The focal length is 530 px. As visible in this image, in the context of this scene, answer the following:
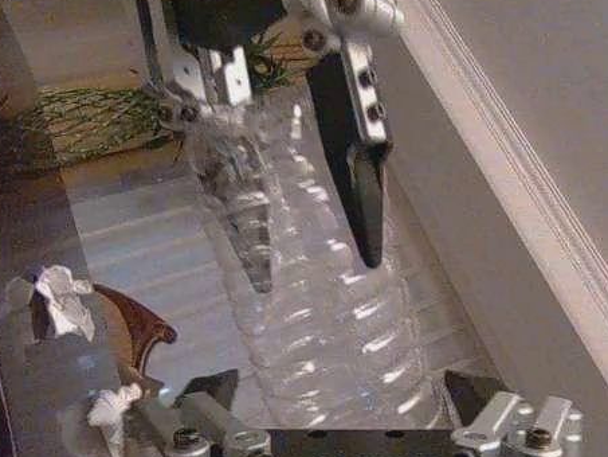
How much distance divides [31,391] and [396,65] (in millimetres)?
2591

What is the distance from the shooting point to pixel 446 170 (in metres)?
2.513

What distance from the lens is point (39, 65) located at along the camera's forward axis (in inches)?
113.45

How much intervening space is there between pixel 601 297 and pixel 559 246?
0.255 metres

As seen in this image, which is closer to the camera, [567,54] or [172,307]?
[567,54]

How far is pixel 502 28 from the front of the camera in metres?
2.284

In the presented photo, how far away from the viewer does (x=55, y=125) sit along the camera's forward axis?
226.0 centimetres

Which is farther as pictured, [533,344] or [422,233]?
[422,233]

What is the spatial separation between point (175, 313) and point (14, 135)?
2227 millimetres

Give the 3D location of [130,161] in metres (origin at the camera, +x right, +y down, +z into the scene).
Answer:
(-0.961, -0.367, 2.972)

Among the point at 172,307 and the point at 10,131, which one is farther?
the point at 172,307

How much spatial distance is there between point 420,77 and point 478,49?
0.300 m

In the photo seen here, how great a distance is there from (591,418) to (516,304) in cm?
54.3

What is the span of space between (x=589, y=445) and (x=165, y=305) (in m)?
2.045

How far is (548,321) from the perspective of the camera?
2.086m

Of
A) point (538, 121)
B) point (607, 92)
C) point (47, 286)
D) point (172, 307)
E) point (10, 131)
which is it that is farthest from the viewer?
point (172, 307)

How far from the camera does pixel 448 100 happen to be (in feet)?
7.787

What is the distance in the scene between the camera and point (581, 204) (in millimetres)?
2103

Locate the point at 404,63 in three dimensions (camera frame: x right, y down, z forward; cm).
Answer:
(48.7, -79.2, 257.5)

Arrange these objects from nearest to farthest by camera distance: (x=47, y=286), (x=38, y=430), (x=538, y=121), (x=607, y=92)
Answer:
(x=38, y=430), (x=47, y=286), (x=607, y=92), (x=538, y=121)

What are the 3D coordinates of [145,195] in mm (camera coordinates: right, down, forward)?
(-872, -179, 2935)

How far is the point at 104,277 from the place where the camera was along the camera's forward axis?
8.896ft

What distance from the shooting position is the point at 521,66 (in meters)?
2.236
